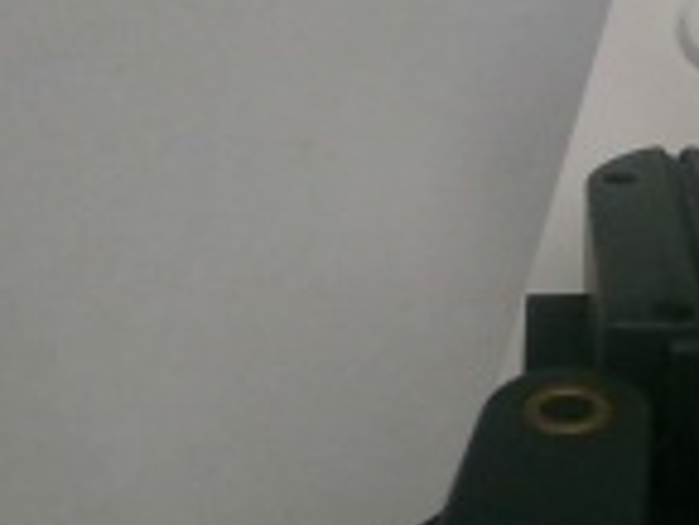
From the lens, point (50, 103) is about 173 millimetres away.
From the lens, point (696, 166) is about 91 millimetres away.
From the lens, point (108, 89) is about 172 millimetres away.
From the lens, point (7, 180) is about 169 millimetres away.
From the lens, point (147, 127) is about 168 millimetres away.
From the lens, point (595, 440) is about 64 millimetres away.
